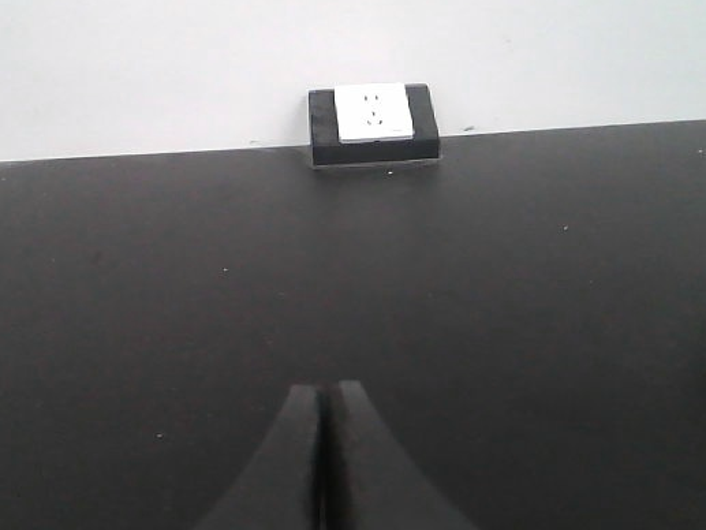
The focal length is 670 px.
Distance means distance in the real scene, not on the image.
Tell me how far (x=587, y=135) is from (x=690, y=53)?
0.16 meters

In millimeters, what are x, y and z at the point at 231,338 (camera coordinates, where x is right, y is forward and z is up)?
(-79, 435, -48)

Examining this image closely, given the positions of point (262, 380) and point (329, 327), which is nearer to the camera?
point (262, 380)

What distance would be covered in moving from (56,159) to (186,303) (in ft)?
1.44

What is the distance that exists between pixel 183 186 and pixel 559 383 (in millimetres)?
459

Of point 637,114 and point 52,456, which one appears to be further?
point 637,114

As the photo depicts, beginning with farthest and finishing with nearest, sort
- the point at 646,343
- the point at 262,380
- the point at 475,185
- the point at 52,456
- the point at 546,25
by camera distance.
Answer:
the point at 546,25 > the point at 475,185 > the point at 646,343 > the point at 262,380 > the point at 52,456

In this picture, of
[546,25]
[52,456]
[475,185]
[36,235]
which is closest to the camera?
[52,456]

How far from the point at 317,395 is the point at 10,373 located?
1.165 ft

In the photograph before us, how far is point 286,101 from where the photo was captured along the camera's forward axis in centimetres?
81.3

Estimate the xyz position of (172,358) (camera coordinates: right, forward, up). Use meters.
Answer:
(-0.112, 0.415, -0.058)

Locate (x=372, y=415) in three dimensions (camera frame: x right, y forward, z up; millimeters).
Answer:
(3, 100, -22)

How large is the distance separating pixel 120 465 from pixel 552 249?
0.36 metres

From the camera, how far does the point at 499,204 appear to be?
637 mm

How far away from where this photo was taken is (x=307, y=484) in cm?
8.4

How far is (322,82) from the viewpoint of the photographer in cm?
80.7

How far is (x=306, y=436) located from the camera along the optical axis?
0.312 ft

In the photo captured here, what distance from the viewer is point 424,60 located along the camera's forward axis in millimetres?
808

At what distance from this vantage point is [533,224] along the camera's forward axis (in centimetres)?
59.1

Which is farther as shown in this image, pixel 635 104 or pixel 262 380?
pixel 635 104

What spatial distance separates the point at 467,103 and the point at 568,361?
50.3 cm

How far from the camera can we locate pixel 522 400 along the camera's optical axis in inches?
14.64

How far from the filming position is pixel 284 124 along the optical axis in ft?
2.71
